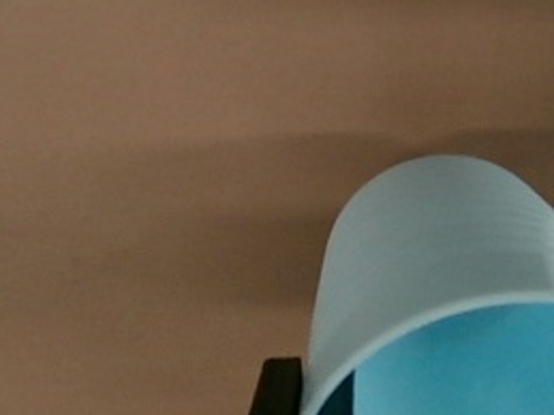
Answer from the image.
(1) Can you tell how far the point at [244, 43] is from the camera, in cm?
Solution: 22.1
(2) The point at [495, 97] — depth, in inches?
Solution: 8.8
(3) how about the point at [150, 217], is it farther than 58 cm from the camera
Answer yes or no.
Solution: no
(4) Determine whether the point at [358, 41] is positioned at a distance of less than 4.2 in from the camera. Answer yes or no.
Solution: no
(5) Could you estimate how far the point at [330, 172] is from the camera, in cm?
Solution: 23.3
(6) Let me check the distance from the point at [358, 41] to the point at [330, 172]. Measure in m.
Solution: 0.038
